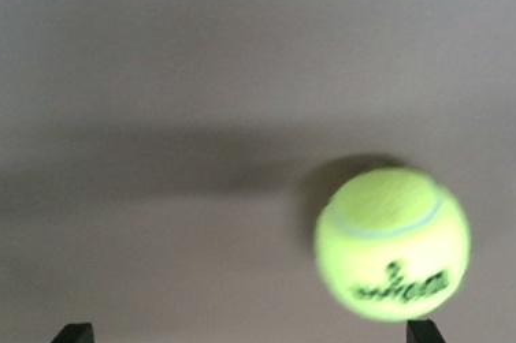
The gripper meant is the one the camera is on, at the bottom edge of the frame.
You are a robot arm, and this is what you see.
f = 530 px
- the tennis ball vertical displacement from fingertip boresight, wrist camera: 0.6 inches up
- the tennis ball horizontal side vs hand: right
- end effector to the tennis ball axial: 1.9 inches
